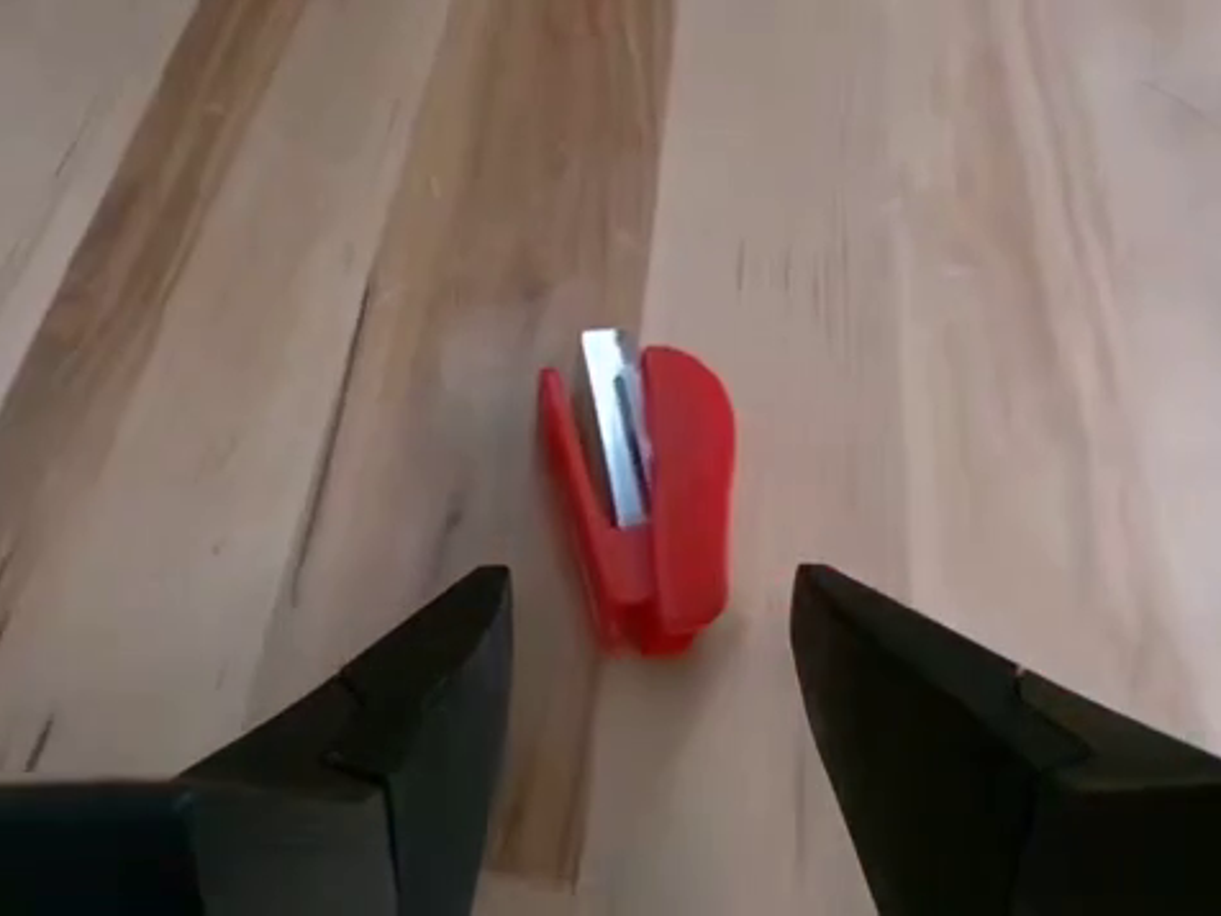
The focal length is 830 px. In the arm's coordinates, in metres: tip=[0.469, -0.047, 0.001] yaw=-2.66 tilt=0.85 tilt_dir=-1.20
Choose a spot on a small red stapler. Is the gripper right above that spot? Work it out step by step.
Small red stapler: pixel (639, 493)
Spot straight below the gripper: (664, 596)
Offset right in the picture ≈ -0.005 m
Offset up in the picture ≈ 0.010 m
Picture right, in the arm's axes = (cos(yaw), sin(yaw)) = (cos(-2.66), sin(-2.66)) = (-0.886, -0.463)
Picture up, in the arm's axes = (-sin(yaw), cos(yaw)) = (0.463, -0.886)
Move = offset right * picture right + offset up * picture up = -0.005 * (-0.886, -0.463) + 0.010 * (0.463, -0.886) = (0.009, -0.007) m
New position = tip + move = (0.469, -0.047) + (0.009, -0.007) = (0.478, -0.054) m
Distance to move = sqrt(0.009^2 + (-0.007)^2) = 0.011 m
Lined up (within 0.02 m)? 0.011 < 0.02, so yes
